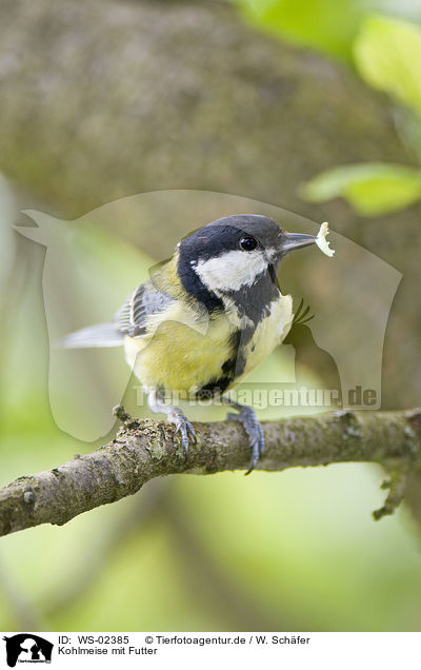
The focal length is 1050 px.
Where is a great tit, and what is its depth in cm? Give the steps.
Pixel: (205, 317)
Opposite edges: (148, 406), (275, 222)
Size in the image = √((275 - 148)² + (406 - 222)²) = 224 px
Real size ≈ 5.6 cm
Depth = focal length × real size / size in the image = 1050 × 5.6 / 224 = 26.2 cm
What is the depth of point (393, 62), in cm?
28.3
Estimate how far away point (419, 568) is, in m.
0.355
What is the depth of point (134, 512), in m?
0.366
